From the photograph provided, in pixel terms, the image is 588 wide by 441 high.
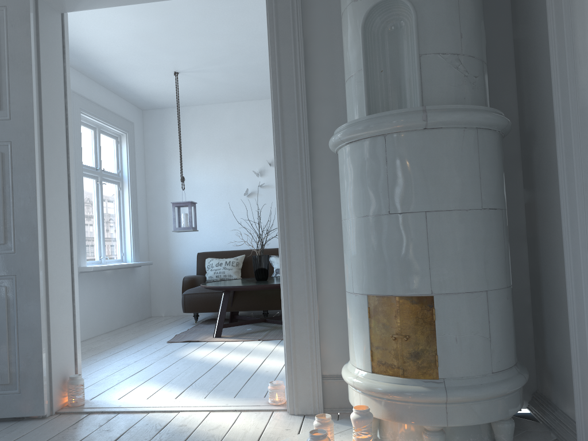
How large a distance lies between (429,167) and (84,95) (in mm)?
4662

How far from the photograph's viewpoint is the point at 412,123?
1913mm

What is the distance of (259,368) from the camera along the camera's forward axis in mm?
3570

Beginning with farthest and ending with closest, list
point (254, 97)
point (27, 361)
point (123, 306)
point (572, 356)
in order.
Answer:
1. point (254, 97)
2. point (123, 306)
3. point (27, 361)
4. point (572, 356)

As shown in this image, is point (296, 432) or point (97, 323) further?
point (97, 323)

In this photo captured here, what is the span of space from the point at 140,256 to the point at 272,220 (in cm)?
178

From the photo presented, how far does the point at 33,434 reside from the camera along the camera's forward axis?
8.08ft

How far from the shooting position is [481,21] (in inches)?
83.5

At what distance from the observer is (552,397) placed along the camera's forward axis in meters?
2.26

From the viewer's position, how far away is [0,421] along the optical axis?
106 inches

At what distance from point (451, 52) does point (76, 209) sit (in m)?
4.17

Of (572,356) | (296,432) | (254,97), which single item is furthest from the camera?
(254,97)

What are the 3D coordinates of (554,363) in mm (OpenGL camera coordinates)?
(1131, -578, -2206)

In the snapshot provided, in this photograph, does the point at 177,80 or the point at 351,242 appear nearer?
the point at 351,242

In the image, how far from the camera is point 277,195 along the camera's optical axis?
2.63 meters

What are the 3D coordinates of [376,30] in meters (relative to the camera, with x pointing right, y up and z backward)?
(0.35, 0.85, -2.16)

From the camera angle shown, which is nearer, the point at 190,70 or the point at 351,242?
the point at 351,242

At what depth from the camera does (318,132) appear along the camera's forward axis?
263cm

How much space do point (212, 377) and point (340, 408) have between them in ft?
3.74

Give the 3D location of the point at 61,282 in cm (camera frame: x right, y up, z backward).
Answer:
(-133, -30, -290)

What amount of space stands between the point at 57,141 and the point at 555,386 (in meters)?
2.87

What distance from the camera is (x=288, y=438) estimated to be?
2.23 metres

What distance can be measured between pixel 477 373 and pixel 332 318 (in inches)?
33.4
